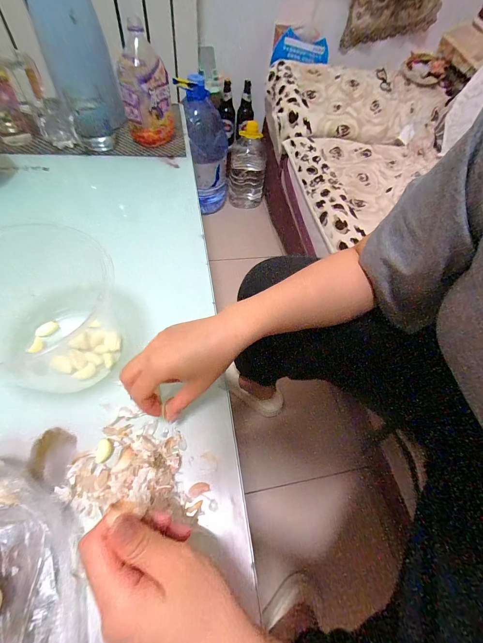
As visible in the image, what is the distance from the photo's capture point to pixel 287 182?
0.984 m

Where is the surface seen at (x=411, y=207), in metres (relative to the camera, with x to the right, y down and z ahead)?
(0.169, -0.114, 0.268)

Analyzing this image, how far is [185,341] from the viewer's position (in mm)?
252

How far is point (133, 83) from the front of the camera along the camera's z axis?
0.540 m

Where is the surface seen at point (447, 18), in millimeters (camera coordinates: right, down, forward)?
(803, -1183, 1048)

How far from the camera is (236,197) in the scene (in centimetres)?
126.2

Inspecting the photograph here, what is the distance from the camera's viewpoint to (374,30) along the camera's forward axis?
1.036m

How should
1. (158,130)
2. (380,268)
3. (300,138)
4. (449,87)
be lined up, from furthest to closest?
(449,87) > (300,138) > (158,130) > (380,268)

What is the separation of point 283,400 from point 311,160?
0.735 m

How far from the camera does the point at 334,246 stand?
65.7 cm

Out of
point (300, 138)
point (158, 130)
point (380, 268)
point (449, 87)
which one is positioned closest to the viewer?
point (380, 268)

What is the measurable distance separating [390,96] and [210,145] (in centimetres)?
69.6

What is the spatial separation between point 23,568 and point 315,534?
616mm

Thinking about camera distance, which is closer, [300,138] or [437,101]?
[300,138]

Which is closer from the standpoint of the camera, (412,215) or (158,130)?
(412,215)

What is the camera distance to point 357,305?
33.5 cm

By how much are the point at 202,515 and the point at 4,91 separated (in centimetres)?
85.0

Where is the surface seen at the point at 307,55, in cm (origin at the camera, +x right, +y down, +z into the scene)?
(24.6, -99.9, 100.9)

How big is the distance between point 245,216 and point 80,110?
93.1 centimetres

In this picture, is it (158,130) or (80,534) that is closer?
(80,534)

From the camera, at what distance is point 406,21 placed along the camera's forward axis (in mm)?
1038

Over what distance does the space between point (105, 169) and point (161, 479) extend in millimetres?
659

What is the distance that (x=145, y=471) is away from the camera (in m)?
0.266
